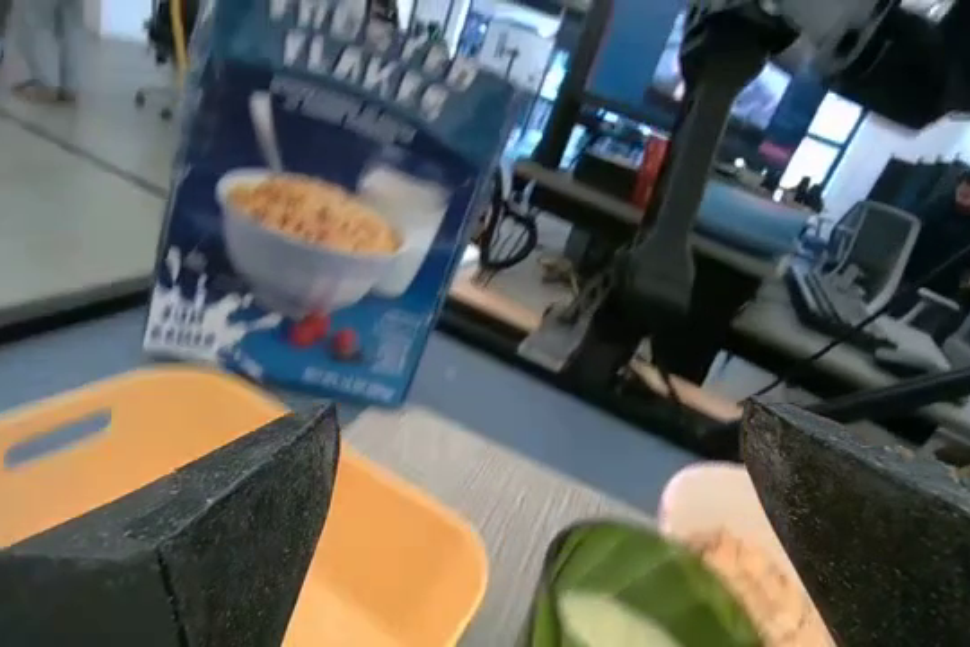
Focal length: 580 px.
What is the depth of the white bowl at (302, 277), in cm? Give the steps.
True span: about 11.3 cm
Opposite edges: (221, 206), (361, 298)
Span in pixels = sqrt((361 - 221)^2 + (298 - 206)^2) = 168 px
Distance = focal length * true span / span in pixels = 580 * 11.3 / 168 = 39.0 cm
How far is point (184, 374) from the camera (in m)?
0.302
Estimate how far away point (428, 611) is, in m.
0.273
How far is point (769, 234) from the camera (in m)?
0.825
